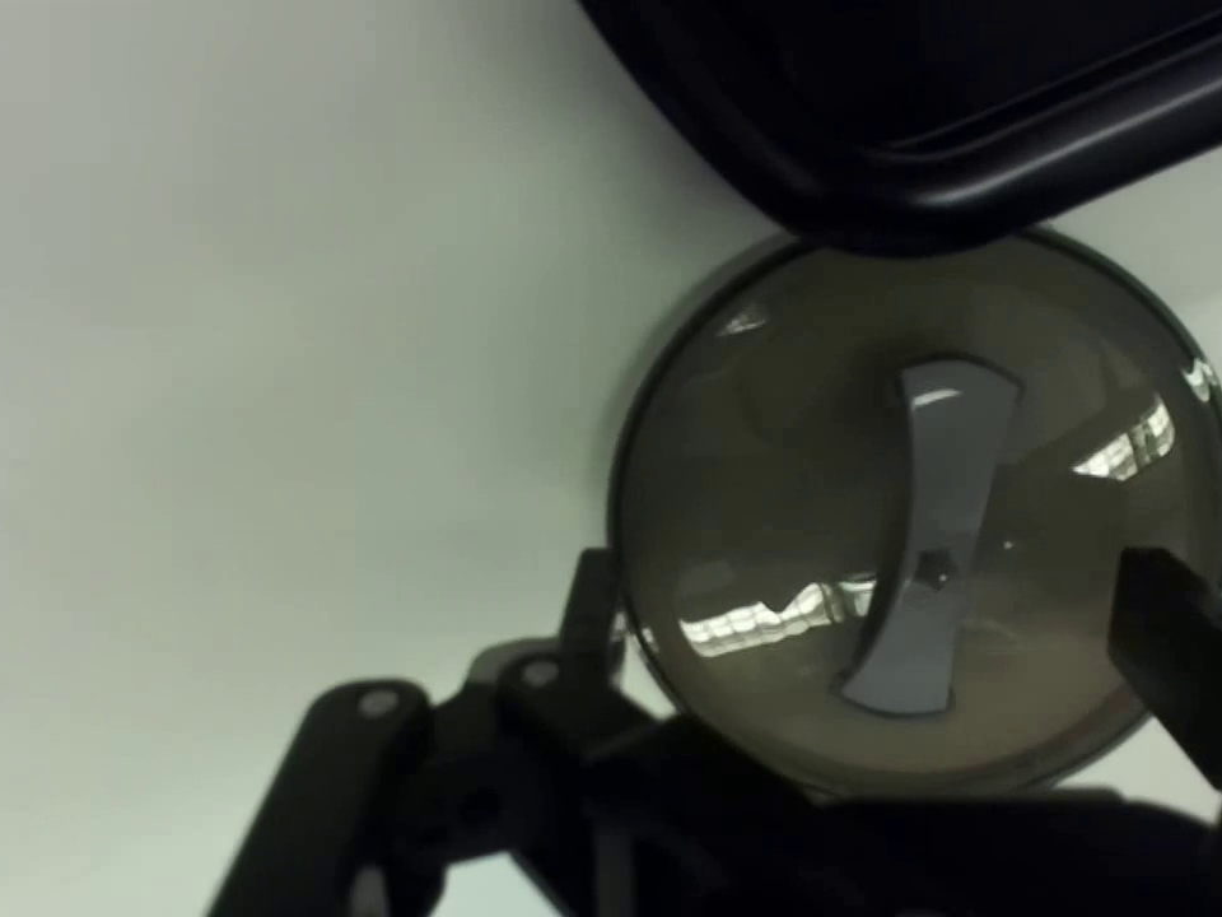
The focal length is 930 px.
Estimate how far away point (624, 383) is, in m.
0.17
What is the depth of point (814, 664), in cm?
17.9
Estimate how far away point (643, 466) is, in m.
0.17
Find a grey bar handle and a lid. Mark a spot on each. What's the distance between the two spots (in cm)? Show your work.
Grey bar handle: pixel (941, 508), depth ≈ 16.4 cm
Lid: pixel (784, 484), depth ≈ 17.0 cm
Difference across the image ≈ 2.7 cm
Depth difference = 17.0 − 16.4 = 0.6 cm
Total distance = √(difference across the image² + depth difference²) = √(2.7² + 0.6²) = 2.8 cm
